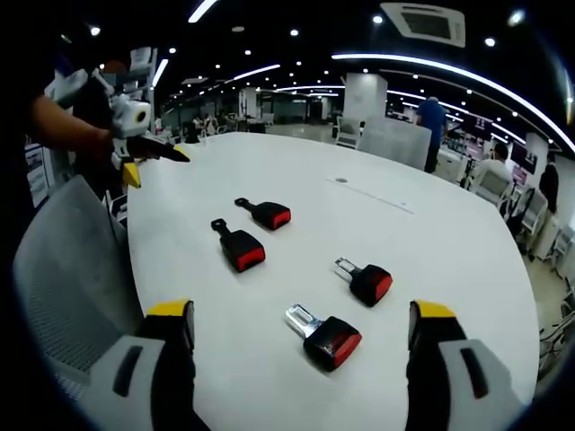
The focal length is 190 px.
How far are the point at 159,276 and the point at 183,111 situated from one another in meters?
7.215

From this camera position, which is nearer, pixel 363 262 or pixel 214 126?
pixel 363 262

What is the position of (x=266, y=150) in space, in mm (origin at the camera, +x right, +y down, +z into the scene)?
(-145, -370, 953)

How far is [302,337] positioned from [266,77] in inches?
296.83

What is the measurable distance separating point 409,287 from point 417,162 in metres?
0.941

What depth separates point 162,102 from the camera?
4.386 m

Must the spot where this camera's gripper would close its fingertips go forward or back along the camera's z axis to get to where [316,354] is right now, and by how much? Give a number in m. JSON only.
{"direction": "forward", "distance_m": 0.023}

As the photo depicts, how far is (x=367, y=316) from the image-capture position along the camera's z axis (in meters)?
0.200

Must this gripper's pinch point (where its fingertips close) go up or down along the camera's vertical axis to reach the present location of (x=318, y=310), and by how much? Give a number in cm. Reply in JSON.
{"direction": "down", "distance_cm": 4.8}

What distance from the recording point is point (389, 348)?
0.158m

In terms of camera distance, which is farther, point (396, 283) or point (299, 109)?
point (299, 109)

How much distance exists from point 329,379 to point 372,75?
614.0cm

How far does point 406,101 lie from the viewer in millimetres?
4816

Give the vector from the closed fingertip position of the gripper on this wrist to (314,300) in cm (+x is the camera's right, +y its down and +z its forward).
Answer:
(2.3, 3.9, 9.8)

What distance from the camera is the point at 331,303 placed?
0.719 feet

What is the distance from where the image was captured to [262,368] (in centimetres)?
14.6

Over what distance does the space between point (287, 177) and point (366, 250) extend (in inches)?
14.56

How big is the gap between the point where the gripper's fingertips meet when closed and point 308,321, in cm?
8.8

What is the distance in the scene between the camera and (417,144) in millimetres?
853

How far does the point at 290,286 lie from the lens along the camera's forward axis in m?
0.241

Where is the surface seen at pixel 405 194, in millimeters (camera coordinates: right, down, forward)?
(360, -83, 533)

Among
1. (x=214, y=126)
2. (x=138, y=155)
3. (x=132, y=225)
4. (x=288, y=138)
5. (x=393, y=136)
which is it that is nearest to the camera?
(x=138, y=155)

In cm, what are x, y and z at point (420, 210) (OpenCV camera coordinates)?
(35.2, -2.7, 44.5)

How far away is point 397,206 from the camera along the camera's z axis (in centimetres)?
45.4

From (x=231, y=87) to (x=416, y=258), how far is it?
295.39 inches

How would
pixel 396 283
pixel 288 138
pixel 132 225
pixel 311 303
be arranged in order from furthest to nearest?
pixel 288 138, pixel 132 225, pixel 396 283, pixel 311 303

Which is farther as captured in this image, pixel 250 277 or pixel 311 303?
pixel 250 277
